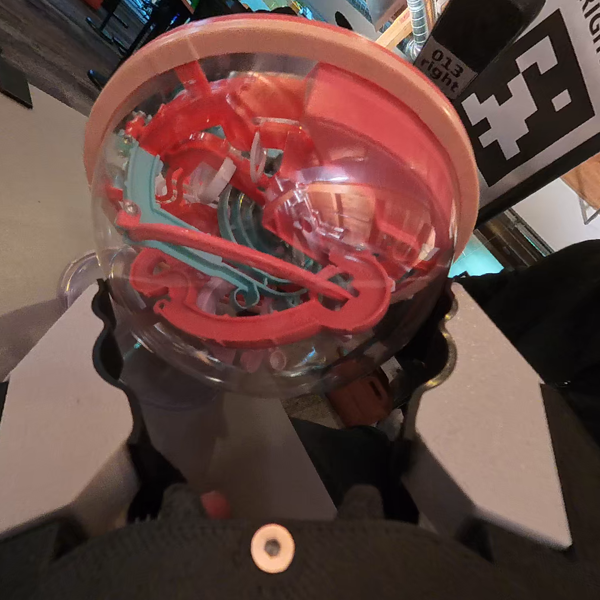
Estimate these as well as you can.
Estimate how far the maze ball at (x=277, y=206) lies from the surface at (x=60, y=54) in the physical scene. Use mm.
2905
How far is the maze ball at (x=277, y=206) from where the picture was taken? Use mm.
101
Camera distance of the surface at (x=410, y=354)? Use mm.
444
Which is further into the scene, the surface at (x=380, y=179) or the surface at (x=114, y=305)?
surface at (x=114, y=305)
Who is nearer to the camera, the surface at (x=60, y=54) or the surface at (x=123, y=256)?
surface at (x=123, y=256)
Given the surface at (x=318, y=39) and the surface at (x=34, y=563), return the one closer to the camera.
surface at (x=34, y=563)
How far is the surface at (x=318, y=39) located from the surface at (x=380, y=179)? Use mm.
38
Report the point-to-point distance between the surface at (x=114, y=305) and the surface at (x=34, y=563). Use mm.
90
